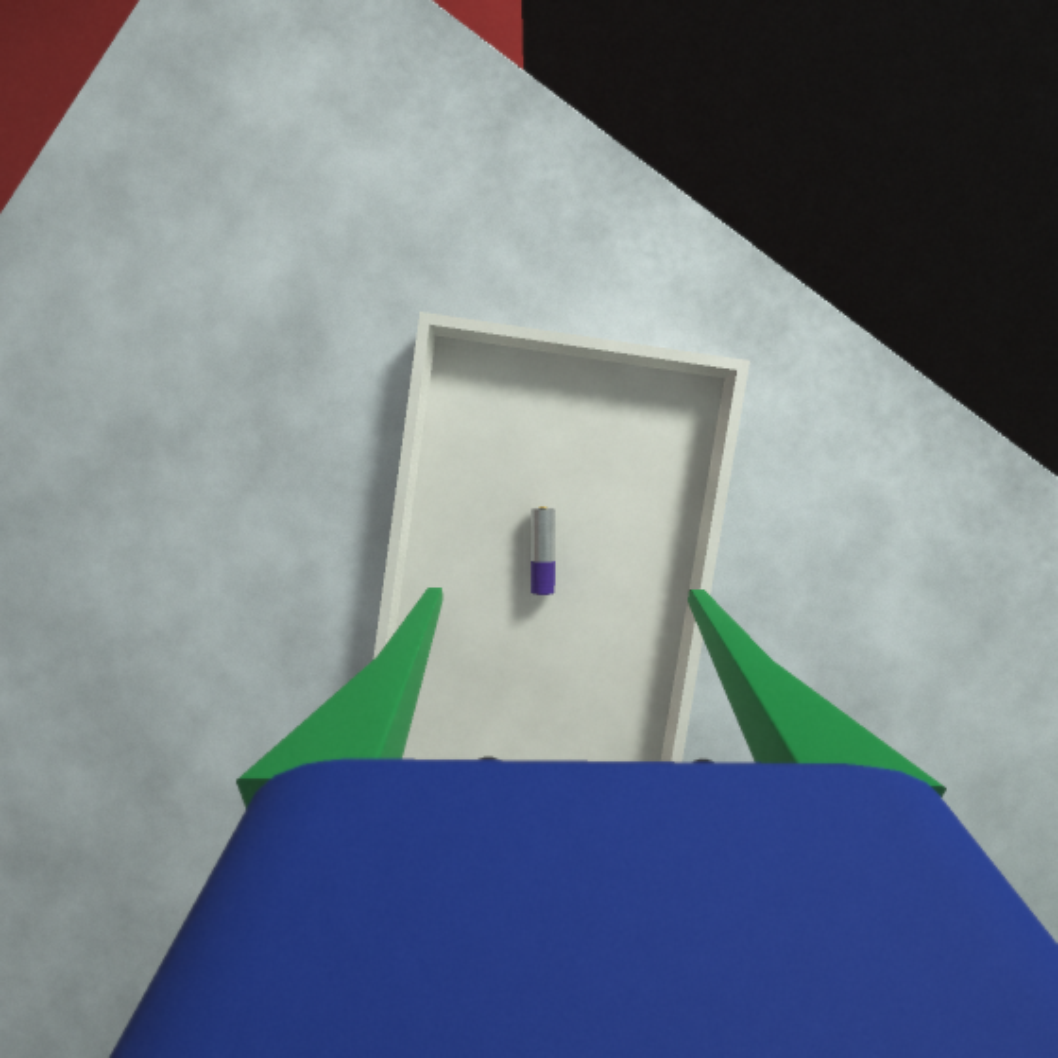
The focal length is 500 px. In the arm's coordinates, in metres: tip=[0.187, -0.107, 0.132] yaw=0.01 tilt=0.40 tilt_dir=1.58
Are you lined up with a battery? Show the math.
Battery: at (543, 550)
Spot straight below the gripper: (551, 552)
Offset right in the image ~ -0.005 m
Offset up in the image ~ 0.000 m
Image right, in the arm's axes = (cos(yaw), sin(yaw)) = (cos(0.01), sin(0.01)) = (1.000, 0.010)
Image up, in the arm's axes = (-sin(yaw), cos(yaw)) = (-0.010, 1.000)
Move = offset right * image right + offset up * image up = -0.005 * (1.000, 0.010) + 0.000 * (-0.010, 1.000) = (-0.005, 0.000) m
New position = tip + move = (0.187, -0.107) + (-0.005, 0.000) = (0.182, -0.107) m
Length of the move = sqrt((-0.005)**2 + 0.000**2) = 0.005 m
Lined up (within 0.02 m)? 0.005 < 0.02, so yes
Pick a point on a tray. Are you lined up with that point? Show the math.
Tray: at (616, 537)
Spot straight below the gripper: (551, 552)
Offset right in the image ~ 0.040 m
Offset up in the image ~ 0.008 m
Image right, in the arm's axes = (cos(yaw), sin(yaw)) = (cos(0.01), sin(0.01)) = (1.000, 0.010)
Image up, in the arm's axes = (-sin(yaw), cos(yaw)) = (-0.010, 1.000)
Move = offset right * image right + offset up * image up = 0.040 * (1.000, 0.010) + 0.008 * (-0.010, 1.000) = (0.040, 0.008) m
New position = tip + move = (0.187, -0.107) + (0.040, 0.008) = (0.227, -0.099) m
Length of the move = sqrt(0.040**2 + 0.008**2) = 0.041 m
Lined up (within 0.02 m)? 0.041 >= 0.02, so no
